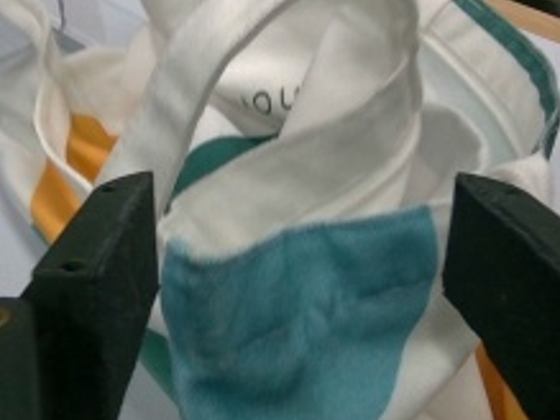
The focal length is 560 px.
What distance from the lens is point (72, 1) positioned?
1.099 feet

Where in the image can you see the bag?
(290, 318)

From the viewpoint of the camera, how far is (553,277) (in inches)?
2.90

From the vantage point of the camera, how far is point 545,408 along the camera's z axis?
0.076 metres

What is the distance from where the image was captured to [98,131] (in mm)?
299

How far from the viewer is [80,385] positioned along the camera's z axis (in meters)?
0.071

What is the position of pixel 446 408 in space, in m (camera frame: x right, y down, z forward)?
(0.056, 0.067, 0.195)

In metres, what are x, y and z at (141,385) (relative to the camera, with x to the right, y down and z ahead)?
(-0.057, 0.072, 0.231)

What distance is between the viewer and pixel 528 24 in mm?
525

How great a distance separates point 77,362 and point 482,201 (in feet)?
0.215

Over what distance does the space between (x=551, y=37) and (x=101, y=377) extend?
21.57 inches

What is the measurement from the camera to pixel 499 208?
8.9 cm

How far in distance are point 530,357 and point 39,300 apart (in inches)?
2.60

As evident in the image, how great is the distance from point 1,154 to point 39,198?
0.049 m

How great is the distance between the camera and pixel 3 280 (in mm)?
257
